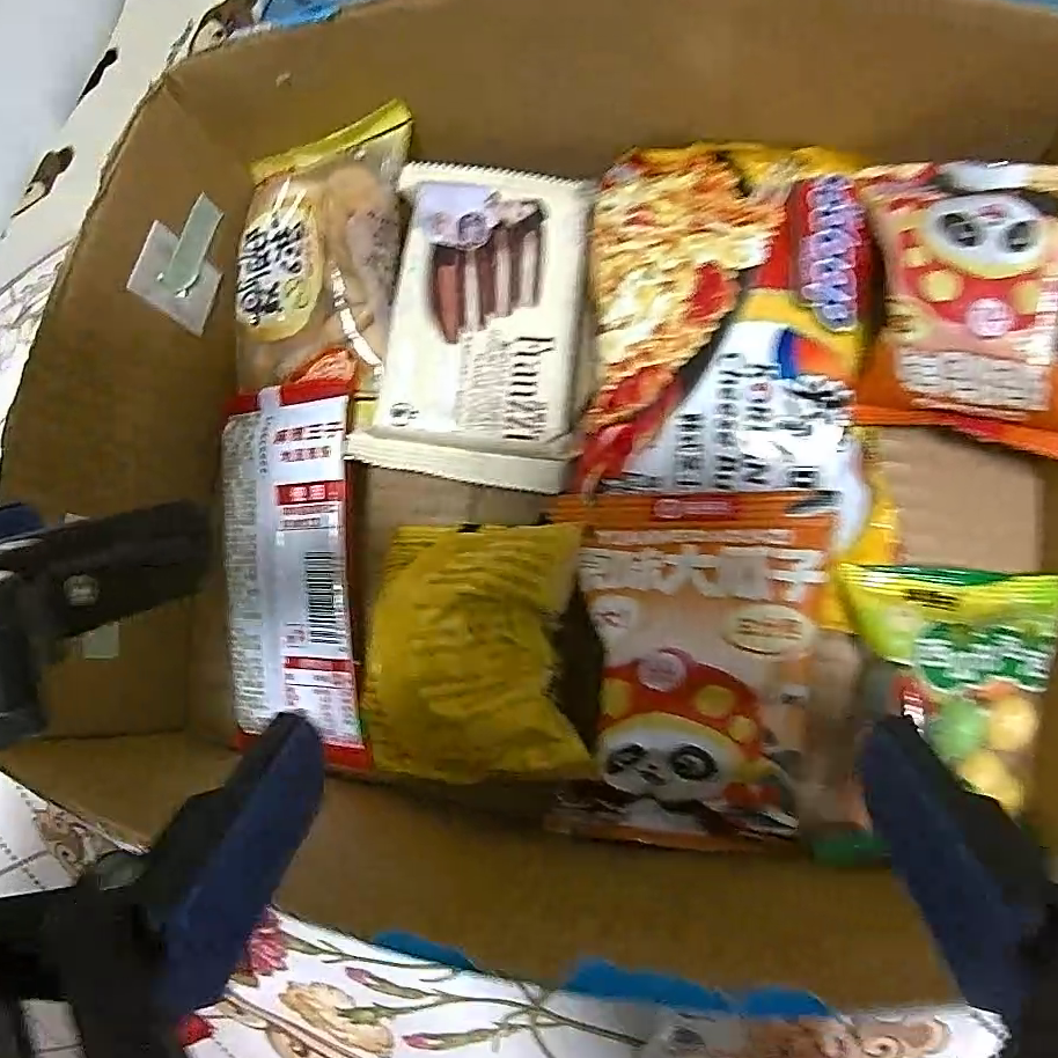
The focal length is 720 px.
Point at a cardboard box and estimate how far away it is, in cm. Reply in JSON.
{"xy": [546, 74], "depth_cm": 22.6}
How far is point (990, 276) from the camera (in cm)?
19.1
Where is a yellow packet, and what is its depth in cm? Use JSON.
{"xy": [469, 607], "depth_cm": 21.3}
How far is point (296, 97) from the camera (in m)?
0.238
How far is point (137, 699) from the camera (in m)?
0.245
